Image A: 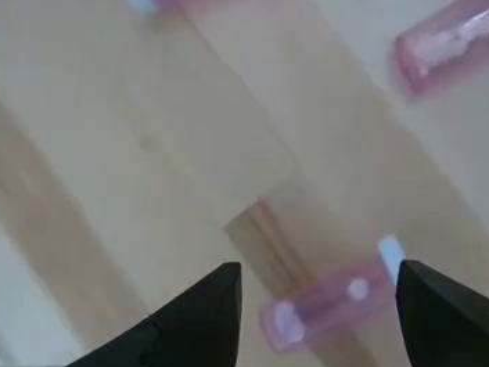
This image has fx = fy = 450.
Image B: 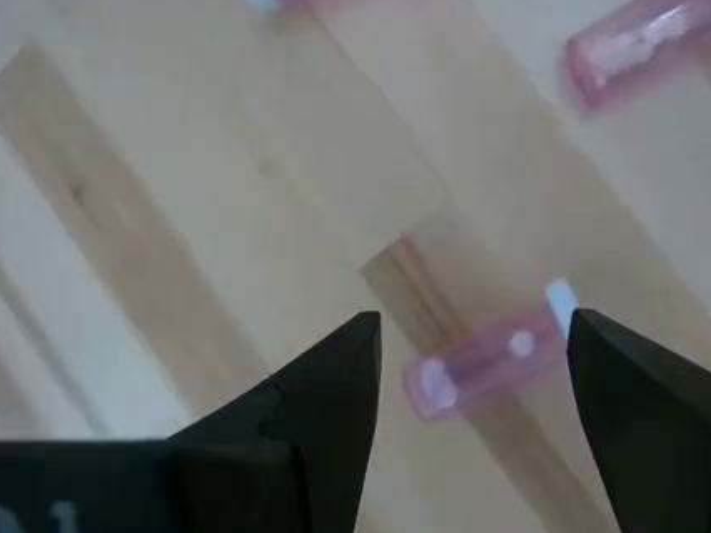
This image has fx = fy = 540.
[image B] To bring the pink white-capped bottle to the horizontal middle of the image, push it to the left.
